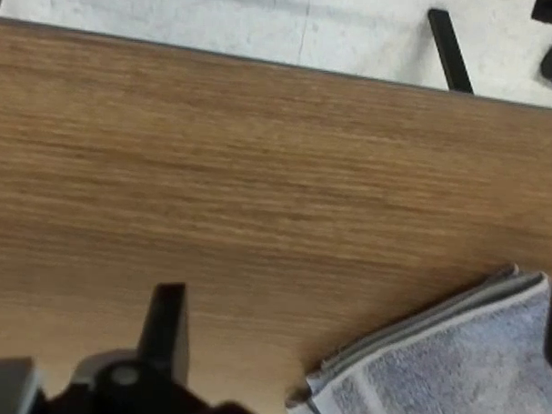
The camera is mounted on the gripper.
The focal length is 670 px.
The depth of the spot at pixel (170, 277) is 39.7 centimetres.
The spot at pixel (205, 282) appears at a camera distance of 40.0 centimetres.
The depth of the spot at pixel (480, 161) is 41.3 centimetres.
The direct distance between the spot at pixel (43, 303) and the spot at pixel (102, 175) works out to 8.6 centimetres.
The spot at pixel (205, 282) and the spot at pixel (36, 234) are 10.1 centimetres apart.
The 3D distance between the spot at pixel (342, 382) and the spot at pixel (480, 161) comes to 16.0 centimetres.
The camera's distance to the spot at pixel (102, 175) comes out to 37.3 centimetres.
